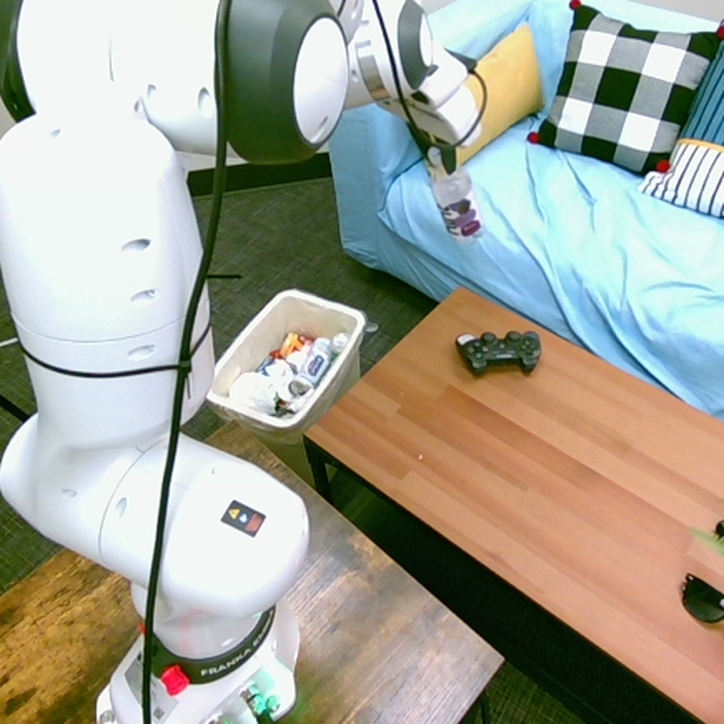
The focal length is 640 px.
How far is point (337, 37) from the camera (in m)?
0.366
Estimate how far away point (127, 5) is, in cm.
34.5
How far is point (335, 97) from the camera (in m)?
0.371
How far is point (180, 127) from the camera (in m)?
0.370
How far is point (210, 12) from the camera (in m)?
0.341
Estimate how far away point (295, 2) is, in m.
0.344
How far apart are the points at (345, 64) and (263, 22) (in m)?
0.055
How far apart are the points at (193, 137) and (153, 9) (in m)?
0.068
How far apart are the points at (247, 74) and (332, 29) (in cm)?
5.9
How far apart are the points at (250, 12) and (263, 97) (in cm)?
4.3
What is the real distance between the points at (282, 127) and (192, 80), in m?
0.053
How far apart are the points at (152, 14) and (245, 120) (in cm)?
7.2
